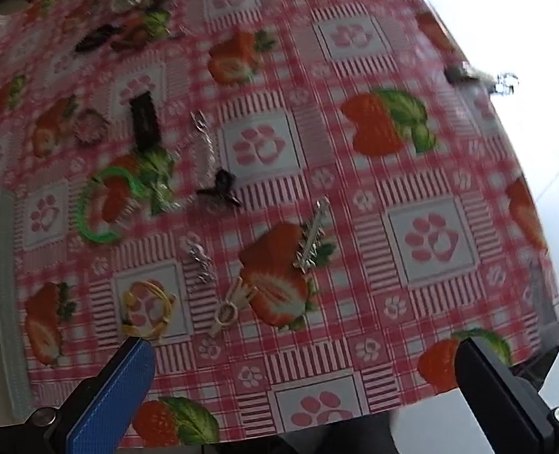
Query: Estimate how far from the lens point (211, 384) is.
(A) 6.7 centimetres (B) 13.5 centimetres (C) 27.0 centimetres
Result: (C)
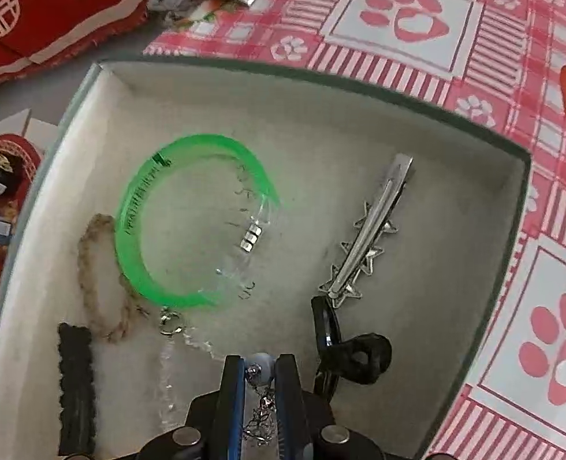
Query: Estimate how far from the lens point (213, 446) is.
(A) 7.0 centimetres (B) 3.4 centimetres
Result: (A)
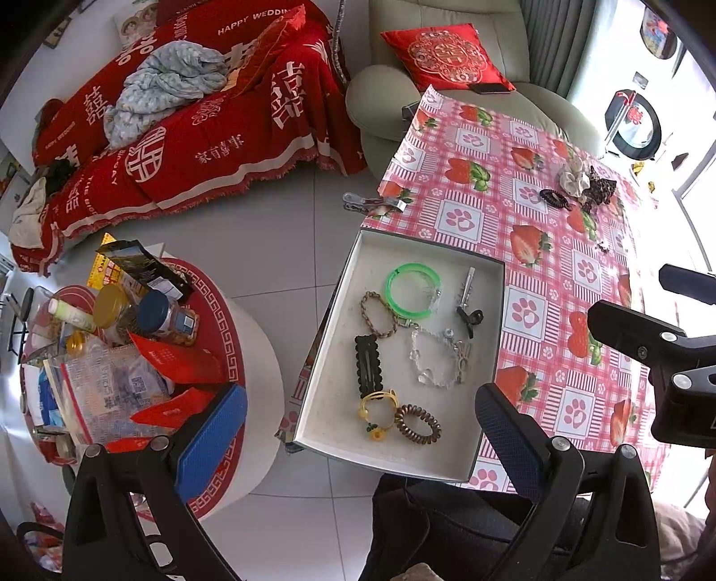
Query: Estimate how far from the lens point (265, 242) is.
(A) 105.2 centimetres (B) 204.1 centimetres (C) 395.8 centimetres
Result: (A)
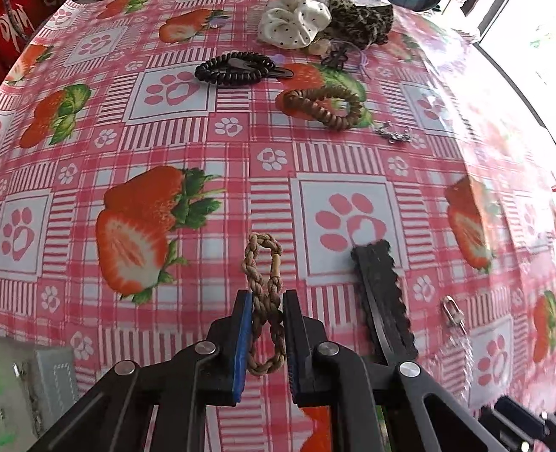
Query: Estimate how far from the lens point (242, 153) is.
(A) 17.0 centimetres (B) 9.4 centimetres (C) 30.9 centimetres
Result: (A)
